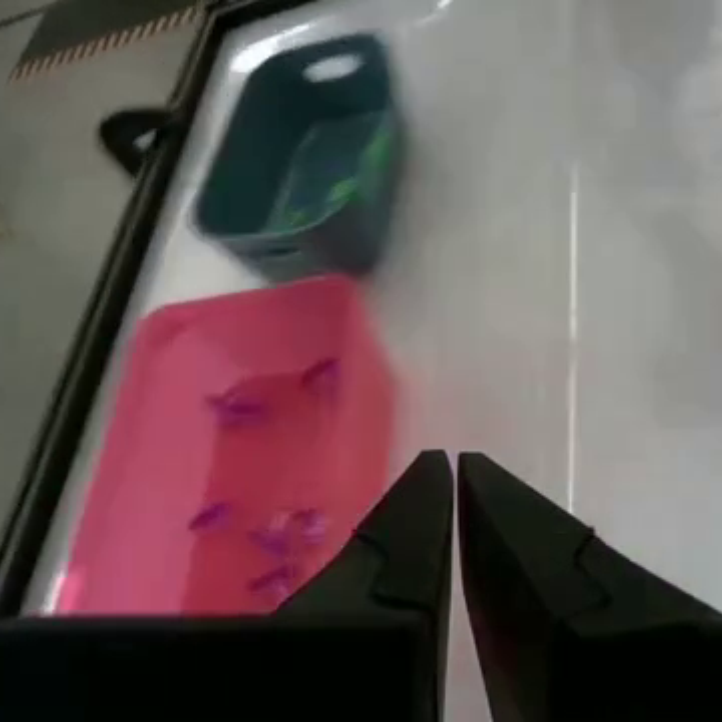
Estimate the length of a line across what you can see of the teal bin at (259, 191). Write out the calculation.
Actual size ≈ 11.4 cm
Opposite edges: (215, 157), (402, 157)
Size in pixels = 402 - 215 = 187 px
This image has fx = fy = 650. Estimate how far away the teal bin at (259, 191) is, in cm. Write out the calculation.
Distance from the camera = focal length * actual size / size in pixels = 650 * 11.4 / 187 = 39.6 cm
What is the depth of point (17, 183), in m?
2.395
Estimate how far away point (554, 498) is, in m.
0.279
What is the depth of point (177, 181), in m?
0.495
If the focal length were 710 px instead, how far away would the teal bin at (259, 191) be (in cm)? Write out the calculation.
Distance from the camera = focal length * actual size / size in pixels = 710 * 11.4 / 187 = 43.3 cm
